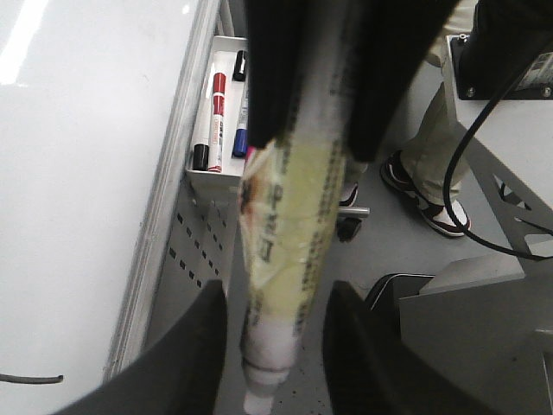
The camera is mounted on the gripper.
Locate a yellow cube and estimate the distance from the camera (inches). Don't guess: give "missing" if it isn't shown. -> missing
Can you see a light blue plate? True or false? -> false
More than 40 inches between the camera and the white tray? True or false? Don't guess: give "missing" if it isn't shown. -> false
